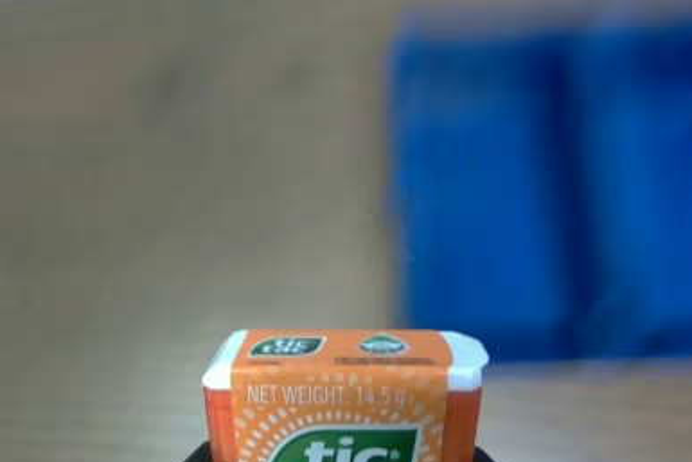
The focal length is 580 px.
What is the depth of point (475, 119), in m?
0.358
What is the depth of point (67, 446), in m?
0.337
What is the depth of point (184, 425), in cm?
33.4
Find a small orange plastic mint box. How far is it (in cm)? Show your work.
Pixel: (340, 405)
Edges: (214, 458), (471, 458)
Span in the image = 471 - 214 = 257 px
Real span ≈ 3.5 cm
Depth = focal length · real span / span in the image = 580 · 3.5 / 257 = 7.9 cm
